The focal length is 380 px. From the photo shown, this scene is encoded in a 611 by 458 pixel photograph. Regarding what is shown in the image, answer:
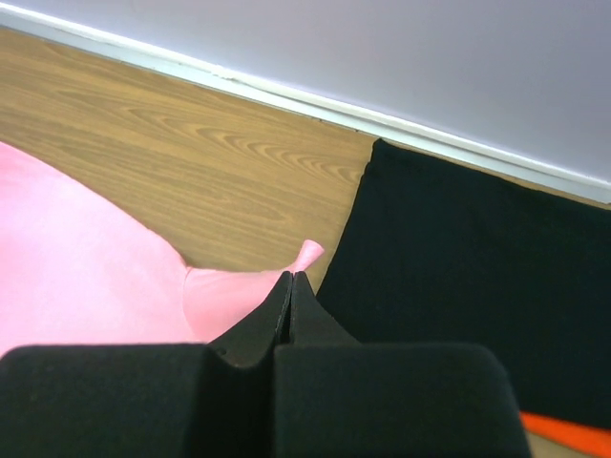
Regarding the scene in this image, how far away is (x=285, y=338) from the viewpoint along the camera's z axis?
0.290 feet

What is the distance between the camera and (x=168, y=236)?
1.256 ft

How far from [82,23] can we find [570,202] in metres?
0.640

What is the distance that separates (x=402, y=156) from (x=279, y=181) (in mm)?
133

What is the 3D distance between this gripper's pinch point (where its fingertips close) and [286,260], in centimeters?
22.7

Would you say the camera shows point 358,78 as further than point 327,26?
Yes

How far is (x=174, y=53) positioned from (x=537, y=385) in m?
0.545

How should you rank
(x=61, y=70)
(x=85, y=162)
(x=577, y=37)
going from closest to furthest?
(x=577, y=37) → (x=85, y=162) → (x=61, y=70)

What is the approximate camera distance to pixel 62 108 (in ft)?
1.476

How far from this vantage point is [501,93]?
1.272 feet

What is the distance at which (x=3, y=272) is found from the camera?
0.332 metres

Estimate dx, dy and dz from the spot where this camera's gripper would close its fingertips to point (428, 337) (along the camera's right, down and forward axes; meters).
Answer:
(0.104, 0.067, 0.159)

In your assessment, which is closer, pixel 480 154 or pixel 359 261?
pixel 359 261

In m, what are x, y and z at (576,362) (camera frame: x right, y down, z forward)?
(0.213, 0.103, 0.296)

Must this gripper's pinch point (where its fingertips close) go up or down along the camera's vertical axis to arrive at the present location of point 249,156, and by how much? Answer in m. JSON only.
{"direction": "up", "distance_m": 0.104}

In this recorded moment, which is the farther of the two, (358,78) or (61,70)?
(61,70)

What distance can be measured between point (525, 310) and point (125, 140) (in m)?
0.445

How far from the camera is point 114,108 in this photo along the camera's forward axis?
1.484ft

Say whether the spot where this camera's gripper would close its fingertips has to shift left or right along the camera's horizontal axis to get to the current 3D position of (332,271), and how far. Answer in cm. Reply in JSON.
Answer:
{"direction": "right", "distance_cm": 2.8}

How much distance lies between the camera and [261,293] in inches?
11.99

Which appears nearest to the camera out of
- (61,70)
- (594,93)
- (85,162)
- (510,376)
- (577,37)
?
(510,376)

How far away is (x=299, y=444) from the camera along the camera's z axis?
3.0 centimetres

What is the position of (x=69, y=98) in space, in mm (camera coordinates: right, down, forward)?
(-292, -163, 457)

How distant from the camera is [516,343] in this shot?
30.4cm

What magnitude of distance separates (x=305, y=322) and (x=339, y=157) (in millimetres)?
354

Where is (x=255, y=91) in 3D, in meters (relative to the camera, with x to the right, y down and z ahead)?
(-0.066, -0.178, 0.476)

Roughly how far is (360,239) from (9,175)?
358mm
